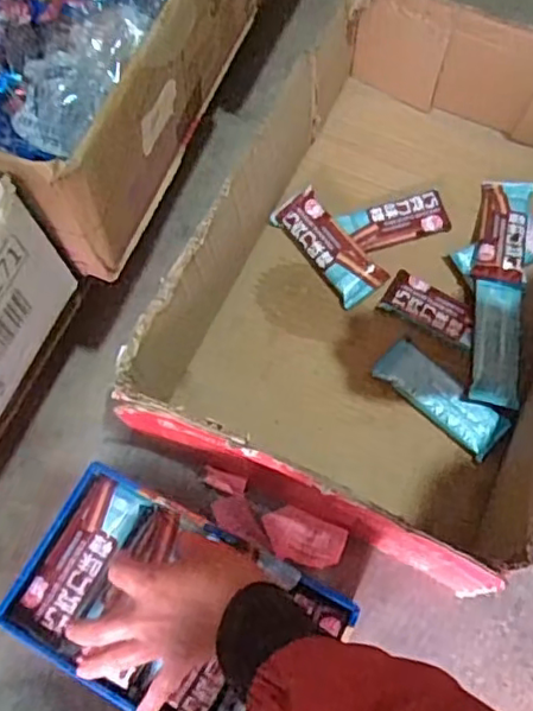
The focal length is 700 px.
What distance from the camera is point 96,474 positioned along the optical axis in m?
0.557

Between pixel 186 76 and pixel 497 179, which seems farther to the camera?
pixel 497 179

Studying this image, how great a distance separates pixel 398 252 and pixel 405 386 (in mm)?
146

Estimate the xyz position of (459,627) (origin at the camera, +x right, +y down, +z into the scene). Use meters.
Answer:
(0.167, 0.233, 0.607)

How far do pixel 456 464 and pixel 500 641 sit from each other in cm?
15.1

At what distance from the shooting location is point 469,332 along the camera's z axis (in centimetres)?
67.1

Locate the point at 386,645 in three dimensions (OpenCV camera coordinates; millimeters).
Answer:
(102, 246, 603)

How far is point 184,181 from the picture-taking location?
0.736 meters

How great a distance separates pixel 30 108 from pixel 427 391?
41.2 cm

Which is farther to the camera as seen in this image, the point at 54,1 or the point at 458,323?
the point at 458,323

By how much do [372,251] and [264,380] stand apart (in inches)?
6.91

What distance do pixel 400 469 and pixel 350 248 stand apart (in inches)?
8.72

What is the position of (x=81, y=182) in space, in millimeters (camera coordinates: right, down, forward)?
(-105, -98, 393)

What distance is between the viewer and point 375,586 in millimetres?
620

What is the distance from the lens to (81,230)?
437 millimetres

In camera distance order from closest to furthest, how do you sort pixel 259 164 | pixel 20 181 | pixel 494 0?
pixel 20 181 < pixel 259 164 < pixel 494 0

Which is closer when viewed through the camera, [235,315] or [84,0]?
[84,0]

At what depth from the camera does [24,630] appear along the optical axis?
522mm

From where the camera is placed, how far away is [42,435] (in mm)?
676

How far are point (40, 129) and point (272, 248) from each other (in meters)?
0.292

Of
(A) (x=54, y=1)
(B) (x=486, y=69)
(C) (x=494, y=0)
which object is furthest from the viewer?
(C) (x=494, y=0)

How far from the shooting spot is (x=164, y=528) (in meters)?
0.538

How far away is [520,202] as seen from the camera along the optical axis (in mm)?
709
